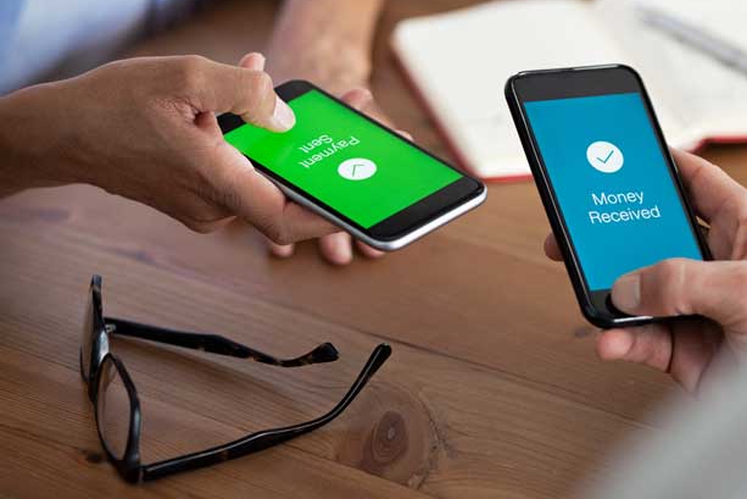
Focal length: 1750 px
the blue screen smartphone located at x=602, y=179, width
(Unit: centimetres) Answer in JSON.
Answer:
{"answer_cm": 6.2}
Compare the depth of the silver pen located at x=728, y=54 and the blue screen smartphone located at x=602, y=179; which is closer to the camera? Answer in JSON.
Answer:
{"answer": "blue screen smartphone"}
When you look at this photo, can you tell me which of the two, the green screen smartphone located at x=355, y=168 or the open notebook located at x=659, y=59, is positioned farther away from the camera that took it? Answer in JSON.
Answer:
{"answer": "open notebook"}
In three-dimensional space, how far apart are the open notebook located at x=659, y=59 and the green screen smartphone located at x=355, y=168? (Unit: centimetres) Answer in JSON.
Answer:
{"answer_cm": 25.7}
